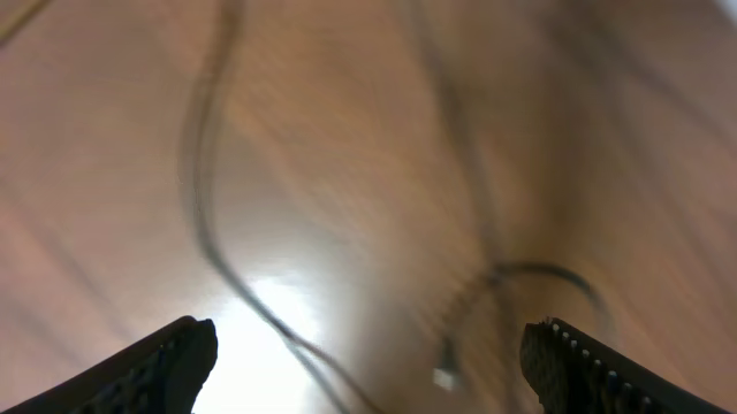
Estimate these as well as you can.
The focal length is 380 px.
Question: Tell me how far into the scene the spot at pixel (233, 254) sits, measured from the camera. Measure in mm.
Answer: The depth is 307 mm.

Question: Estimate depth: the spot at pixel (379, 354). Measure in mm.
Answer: Looks like 307 mm.

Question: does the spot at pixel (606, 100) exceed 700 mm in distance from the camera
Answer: no

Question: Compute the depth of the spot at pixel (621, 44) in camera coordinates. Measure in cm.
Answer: About 28.6 cm.

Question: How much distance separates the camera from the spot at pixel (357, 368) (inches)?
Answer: 12.2 in from the camera.

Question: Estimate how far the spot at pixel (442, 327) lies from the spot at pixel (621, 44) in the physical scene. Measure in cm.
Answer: Just about 26.2 cm.

